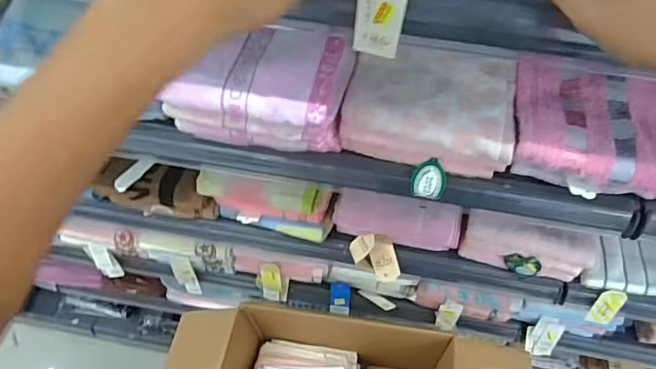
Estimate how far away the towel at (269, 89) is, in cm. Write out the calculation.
Edge pixels: (161, 91), (339, 112)
Physical span: about 20.9 cm
Span in the image = sqrt((339 - 161)^2 + (112 - 91)^2) = 179 px
Focal length: about 470 px
Depth = focal length * physical span / span in the image = 470 * 20.9 / 179 = 54.9 cm
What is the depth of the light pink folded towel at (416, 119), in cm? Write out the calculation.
Edge pixels: (341, 110), (513, 110)
Physical span: about 20.3 cm
Span in the image = 513 - 341 = 172 px
Depth = focal length * physical span / span in the image = 470 * 20.3 / 172 = 55.5 cm
